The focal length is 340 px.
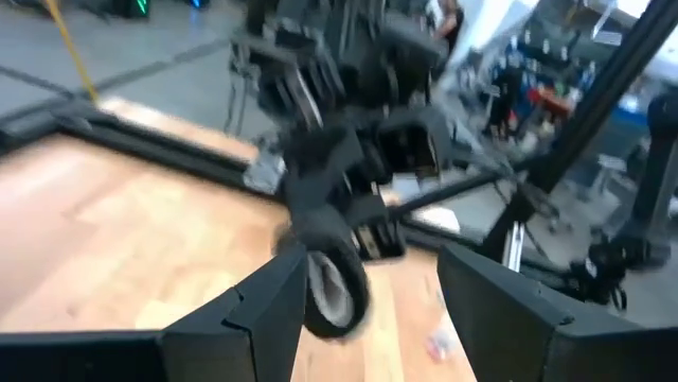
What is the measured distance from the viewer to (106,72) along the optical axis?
2728mm

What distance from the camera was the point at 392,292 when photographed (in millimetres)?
492

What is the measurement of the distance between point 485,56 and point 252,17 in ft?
15.267

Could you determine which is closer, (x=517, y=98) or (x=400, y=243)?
(x=400, y=243)

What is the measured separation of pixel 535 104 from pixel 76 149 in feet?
16.697

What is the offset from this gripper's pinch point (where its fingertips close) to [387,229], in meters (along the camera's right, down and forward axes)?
(0.027, 0.010, 0.170)

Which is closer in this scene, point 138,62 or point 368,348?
point 368,348

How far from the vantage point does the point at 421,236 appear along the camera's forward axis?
623 mm

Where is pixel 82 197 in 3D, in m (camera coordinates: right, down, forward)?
(-0.329, 0.004, 0.430)

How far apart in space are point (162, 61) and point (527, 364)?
4.014 metres

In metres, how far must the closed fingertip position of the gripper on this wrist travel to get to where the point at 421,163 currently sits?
0.167

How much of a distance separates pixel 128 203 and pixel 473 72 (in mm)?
5188

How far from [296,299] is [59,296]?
35.3 centimetres

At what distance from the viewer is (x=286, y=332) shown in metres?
0.081

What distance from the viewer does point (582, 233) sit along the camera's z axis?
3.441 m

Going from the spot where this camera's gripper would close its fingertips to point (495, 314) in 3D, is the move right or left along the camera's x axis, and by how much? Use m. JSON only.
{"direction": "right", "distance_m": 0.023}

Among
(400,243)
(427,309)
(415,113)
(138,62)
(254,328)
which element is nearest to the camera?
(254,328)

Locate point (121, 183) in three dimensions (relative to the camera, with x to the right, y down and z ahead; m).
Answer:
(-0.310, -0.016, 0.479)

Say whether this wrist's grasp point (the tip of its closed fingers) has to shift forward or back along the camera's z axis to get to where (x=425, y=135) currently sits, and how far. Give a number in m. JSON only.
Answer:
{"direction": "forward", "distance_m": 0.139}

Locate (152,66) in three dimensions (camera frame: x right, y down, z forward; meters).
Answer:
(-1.765, -1.190, 3.164)

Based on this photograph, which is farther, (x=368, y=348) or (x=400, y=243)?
(x=368, y=348)

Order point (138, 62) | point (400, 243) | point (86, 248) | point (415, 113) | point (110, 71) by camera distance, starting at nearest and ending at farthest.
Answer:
point (415, 113)
point (400, 243)
point (86, 248)
point (110, 71)
point (138, 62)

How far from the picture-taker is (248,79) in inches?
38.38

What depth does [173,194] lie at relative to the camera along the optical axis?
1.631ft

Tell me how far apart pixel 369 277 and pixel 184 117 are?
2.518 meters

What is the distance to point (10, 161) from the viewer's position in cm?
43.6

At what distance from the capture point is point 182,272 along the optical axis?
39.3cm
